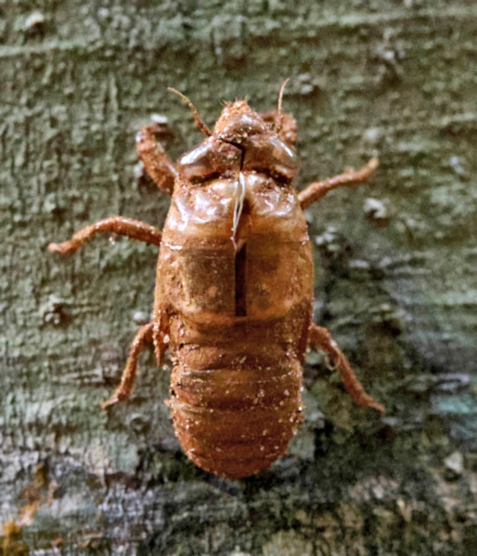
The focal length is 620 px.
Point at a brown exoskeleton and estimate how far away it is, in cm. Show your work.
Location: (233, 288)
Edges: (227, 105), (236, 477)
Span in the image = sqrt((236 - 227)^2 + (477 - 105)^2) = 372 px
Actual span: about 2.8 cm
Depth = focal length * actual span / span in the image = 620 * 2.8 / 372 = 4.7 cm
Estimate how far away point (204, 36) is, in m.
0.05
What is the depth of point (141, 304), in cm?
5.6
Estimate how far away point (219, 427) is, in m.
0.05
